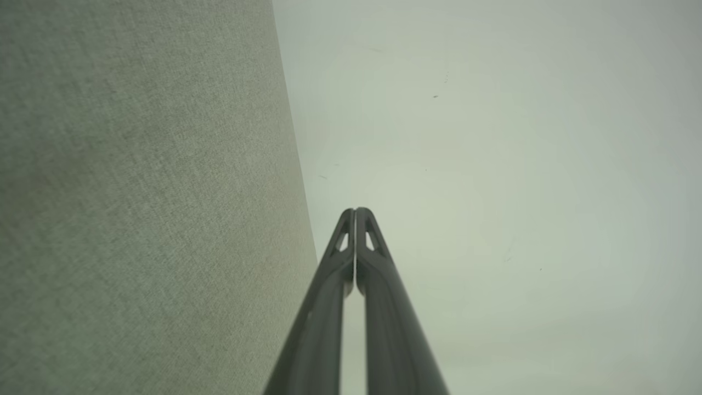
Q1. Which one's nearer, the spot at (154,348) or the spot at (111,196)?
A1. The spot at (111,196).

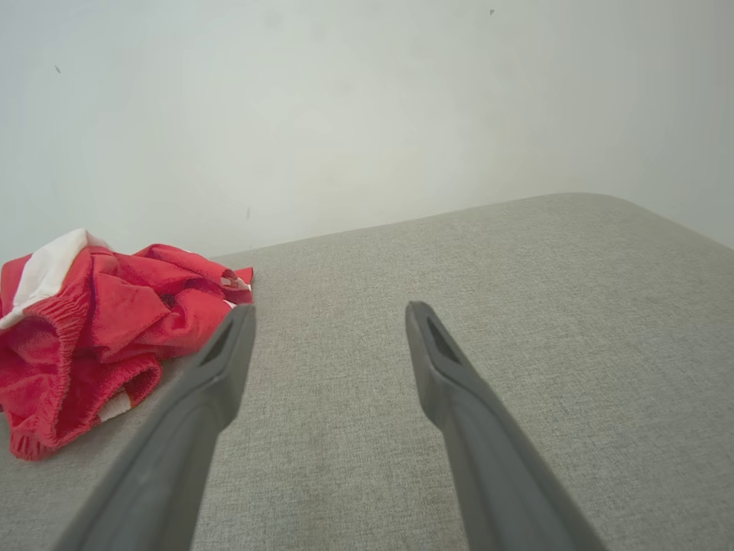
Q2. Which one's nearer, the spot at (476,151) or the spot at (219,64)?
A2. The spot at (219,64).

